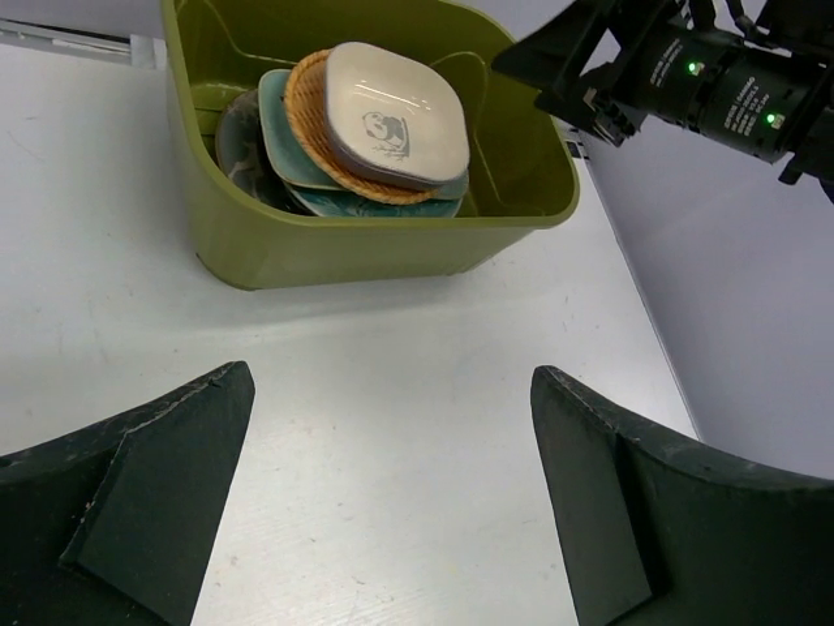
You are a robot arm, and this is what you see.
finger-to-orange round plate located at [312, 125] gap	36.7 centimetres
forward gap from fingertips along the gripper's axis to the teal plate located at [279, 131]	33.2 centimetres
sideways move to the teal plate located at [279, 131]	left by 11.0 centimetres
